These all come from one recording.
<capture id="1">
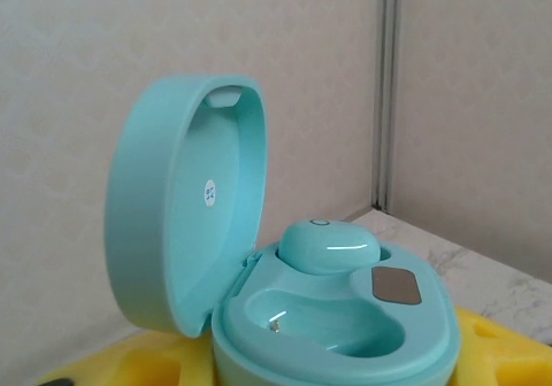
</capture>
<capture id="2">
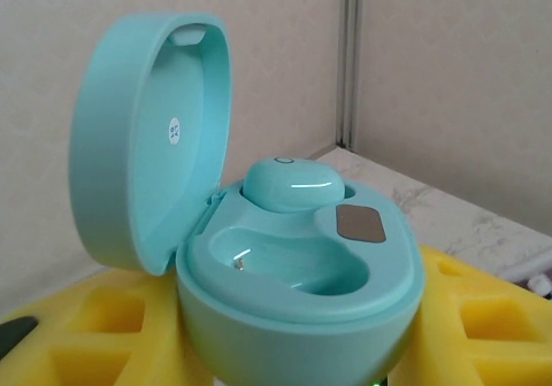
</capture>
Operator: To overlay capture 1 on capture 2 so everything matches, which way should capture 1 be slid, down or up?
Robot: up
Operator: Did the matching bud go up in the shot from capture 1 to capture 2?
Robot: yes
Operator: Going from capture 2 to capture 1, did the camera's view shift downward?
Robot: no
